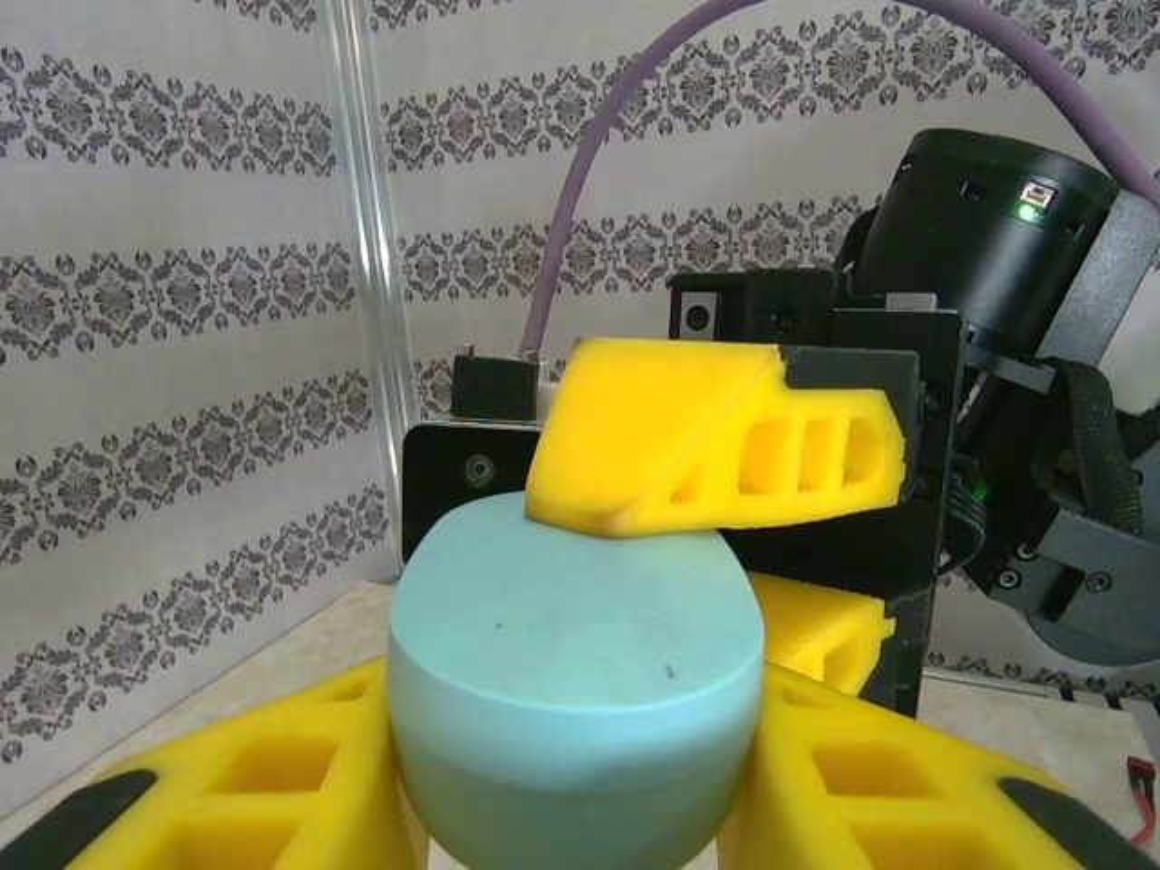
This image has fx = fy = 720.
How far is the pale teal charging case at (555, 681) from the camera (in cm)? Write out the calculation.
Physical size ~ 3.5 cm
Endpoints: (388, 681), (760, 681)
Size in pixels = 760 - 388 = 372 px
Distance = focal length * physical size / size in pixels = 720 * 3.5 / 372 = 6.8 cm
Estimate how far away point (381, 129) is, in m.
0.736
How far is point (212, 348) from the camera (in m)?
0.619
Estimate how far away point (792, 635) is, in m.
0.112
